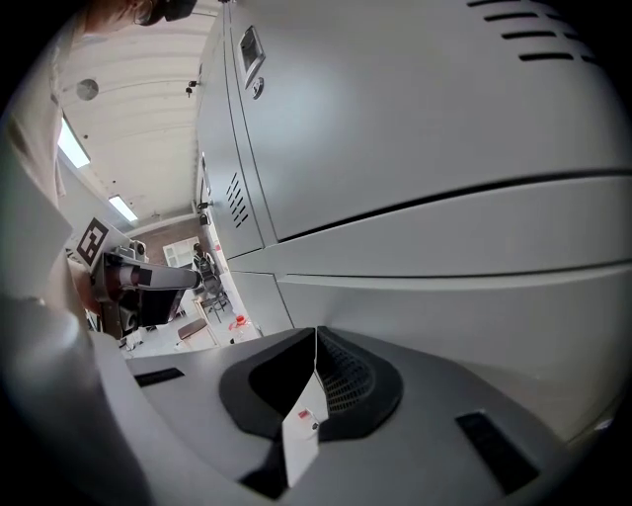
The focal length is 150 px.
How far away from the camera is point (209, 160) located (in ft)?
0.781

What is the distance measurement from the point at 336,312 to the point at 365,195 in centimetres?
8.2

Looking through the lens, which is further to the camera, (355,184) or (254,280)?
(254,280)

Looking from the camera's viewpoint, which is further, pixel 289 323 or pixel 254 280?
pixel 254 280

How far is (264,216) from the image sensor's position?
0.135 meters

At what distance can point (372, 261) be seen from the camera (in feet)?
0.236

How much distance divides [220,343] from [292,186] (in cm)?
199.2

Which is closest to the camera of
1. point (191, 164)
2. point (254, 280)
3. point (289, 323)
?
point (289, 323)

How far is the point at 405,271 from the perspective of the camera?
0.061m

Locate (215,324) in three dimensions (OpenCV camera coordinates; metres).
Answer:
(-1.666, 1.187, 2.043)

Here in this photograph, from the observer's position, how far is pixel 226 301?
267.0cm

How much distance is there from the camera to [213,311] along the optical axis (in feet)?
8.044

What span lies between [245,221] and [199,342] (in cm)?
237.8

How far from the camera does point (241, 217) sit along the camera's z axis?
0.591ft

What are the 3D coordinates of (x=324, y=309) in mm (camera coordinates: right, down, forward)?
(6, 45, 113)

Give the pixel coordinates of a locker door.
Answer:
(425, 110)

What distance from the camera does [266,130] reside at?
3.77 inches

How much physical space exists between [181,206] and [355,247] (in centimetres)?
471.2
